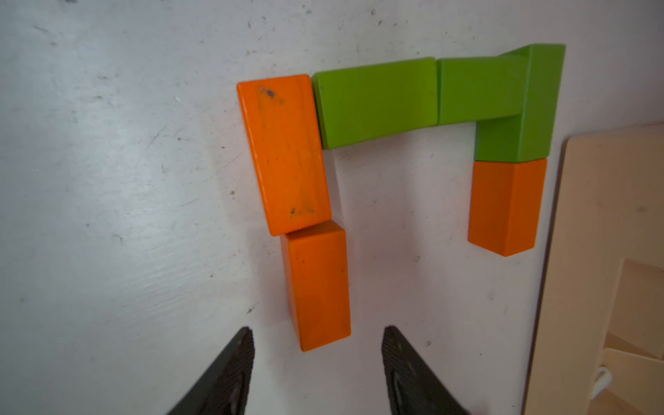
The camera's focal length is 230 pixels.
What is the distance that the fingertips are from the end orange block near (316, 284)? Answer in a sentence.
The separation between the fingertips and the end orange block near (316, 284) measures 26 mm.

